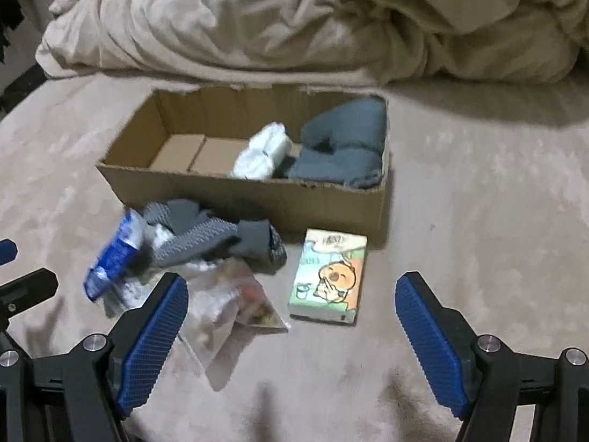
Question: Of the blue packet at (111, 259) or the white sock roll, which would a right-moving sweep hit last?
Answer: The white sock roll

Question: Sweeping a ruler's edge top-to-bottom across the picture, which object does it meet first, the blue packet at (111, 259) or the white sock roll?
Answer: The white sock roll

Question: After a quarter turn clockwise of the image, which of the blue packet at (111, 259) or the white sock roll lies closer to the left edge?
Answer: The blue packet

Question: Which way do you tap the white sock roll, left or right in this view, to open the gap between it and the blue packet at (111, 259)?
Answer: Right

